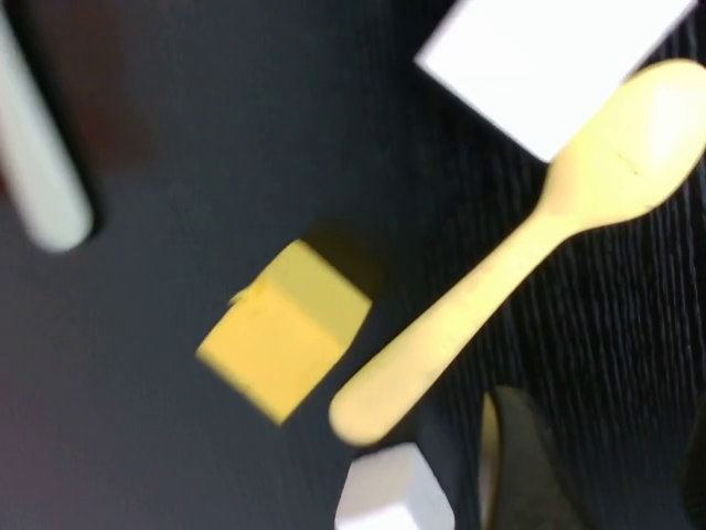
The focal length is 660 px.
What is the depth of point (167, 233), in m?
0.245
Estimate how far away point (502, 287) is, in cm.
21.2
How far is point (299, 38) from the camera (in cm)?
21.2
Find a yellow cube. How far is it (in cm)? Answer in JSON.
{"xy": [285, 327], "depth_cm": 21.7}
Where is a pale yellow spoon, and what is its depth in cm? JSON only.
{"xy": [519, 244], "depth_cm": 20.7}
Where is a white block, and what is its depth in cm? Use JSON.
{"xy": [552, 61], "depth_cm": 17.7}
